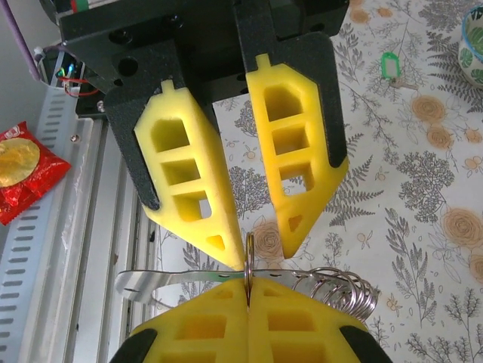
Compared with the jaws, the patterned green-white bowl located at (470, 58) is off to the right.
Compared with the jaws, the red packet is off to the left.
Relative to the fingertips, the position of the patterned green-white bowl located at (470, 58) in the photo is higher.
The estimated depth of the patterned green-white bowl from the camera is 0.329 metres.
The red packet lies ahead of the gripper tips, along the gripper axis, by 0.215 metres.
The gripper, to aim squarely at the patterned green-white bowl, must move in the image up.
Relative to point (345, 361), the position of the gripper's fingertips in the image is higher.
